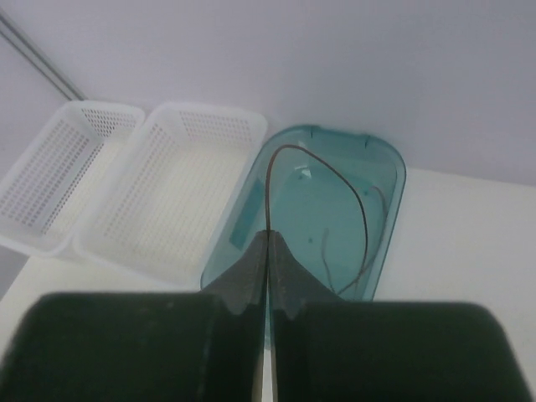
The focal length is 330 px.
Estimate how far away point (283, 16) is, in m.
0.423
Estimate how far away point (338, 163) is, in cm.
63.0
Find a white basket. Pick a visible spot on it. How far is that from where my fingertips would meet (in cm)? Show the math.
Where the fingertips would meet: pixel (268, 240), depth ≈ 14.9 cm
White basket: pixel (47, 188), depth ≈ 75.6 cm
Forward = object depth - fingertip depth = 75.6 - 14.9 = 60.7 cm
Right of the fingertips ≈ -52.6 cm
Down from the fingertips ≈ -5.1 cm
Distance = sqrt(forward^2 + right^2 + down^2) = sqrt(60.7^2 + (-52.6)^2 + (-5.1)^2) = 80.5 cm
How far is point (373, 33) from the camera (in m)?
0.403
